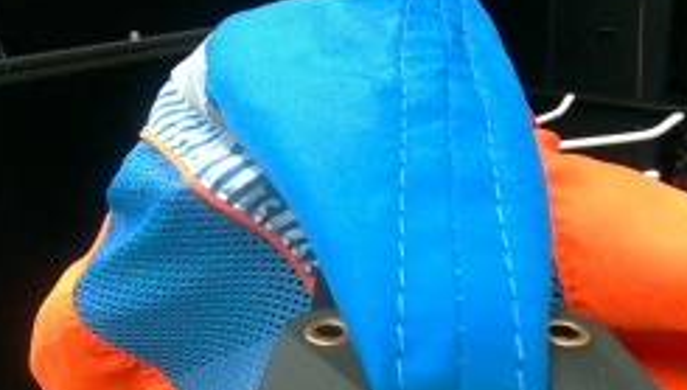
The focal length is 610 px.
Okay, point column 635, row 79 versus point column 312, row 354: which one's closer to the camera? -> point column 312, row 354
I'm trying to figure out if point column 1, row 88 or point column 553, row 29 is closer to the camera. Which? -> point column 1, row 88
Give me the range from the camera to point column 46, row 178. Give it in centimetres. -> 126
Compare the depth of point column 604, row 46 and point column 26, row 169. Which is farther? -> point column 604, row 46
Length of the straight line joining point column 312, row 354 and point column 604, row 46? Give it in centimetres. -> 177
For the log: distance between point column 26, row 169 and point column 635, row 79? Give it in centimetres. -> 147
